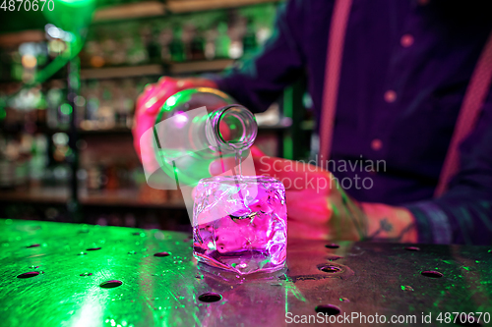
Q1. Check whether the width of the pink drink in glass is under 20cm. Answer in JSON.
A1. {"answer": true}

Q2. Could you work out the distance between the glass bottle at pixel (197, 137) and the pink drink in glass at pixel (240, 223) in cm? A rough figure will do. Answer in JSON.
A2. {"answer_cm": 13}

Q3. How much distance separates the camera from the pink drink in glass in cm? A rough figure will do. Answer in JSON.
A3. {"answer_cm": 35}

Q4. need width of the glass bottle at pixel (197, 137)
In cm, please. A rough figure will do. Answer in JSON.
A4. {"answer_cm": 9}

Q5. how far away is the glass bottle at pixel (197, 137) from the camera in this shot
In cm, please. A rough figure will do. Answer in JSON.
A5. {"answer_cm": 44}

